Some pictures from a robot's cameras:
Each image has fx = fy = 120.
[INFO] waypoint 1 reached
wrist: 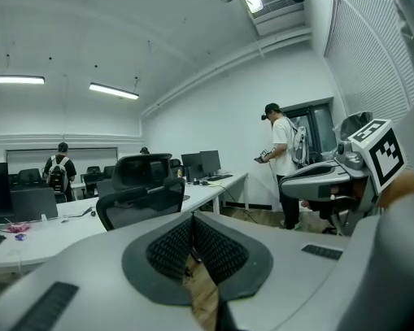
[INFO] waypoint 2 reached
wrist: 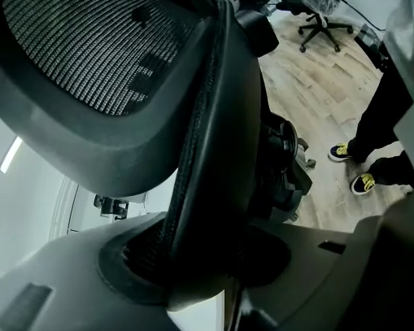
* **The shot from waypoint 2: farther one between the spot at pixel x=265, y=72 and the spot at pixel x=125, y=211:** The spot at pixel x=125, y=211.
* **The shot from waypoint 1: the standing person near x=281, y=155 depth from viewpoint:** 1.35 meters.
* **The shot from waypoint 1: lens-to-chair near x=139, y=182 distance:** 0.53 meters.
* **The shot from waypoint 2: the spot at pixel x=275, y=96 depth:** 1.07 meters.
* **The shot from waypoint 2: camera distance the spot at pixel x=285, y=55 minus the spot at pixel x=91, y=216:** -1.39 meters.
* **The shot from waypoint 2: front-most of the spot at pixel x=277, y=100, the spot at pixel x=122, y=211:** The spot at pixel x=277, y=100.
